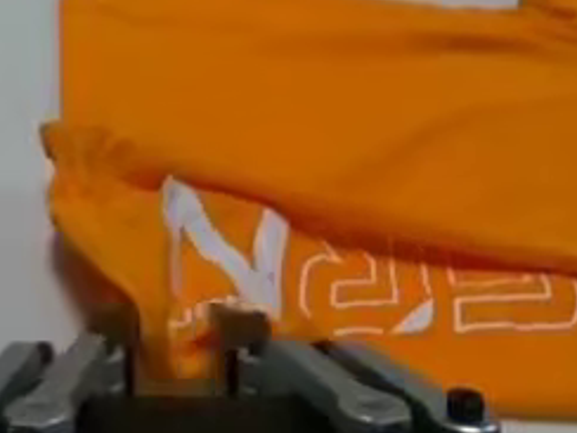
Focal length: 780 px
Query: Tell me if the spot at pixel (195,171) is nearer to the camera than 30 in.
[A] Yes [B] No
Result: A
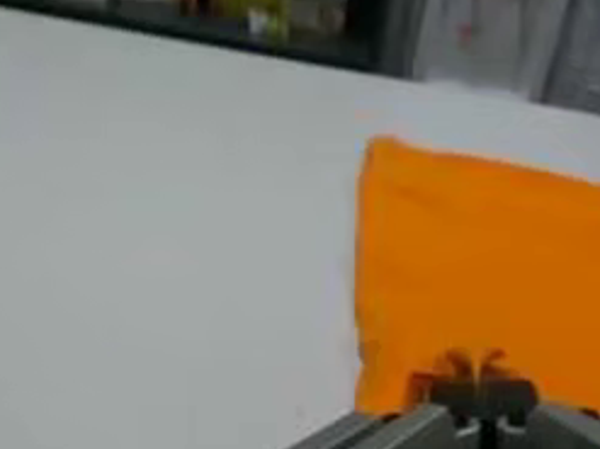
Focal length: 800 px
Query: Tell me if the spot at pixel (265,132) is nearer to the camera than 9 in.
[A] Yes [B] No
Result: B
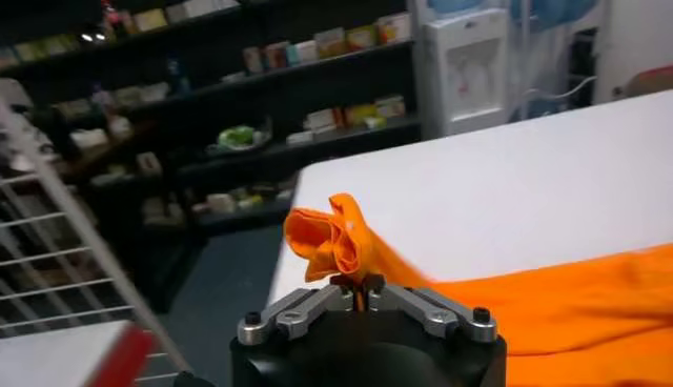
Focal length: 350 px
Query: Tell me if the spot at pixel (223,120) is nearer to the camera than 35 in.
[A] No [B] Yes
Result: A
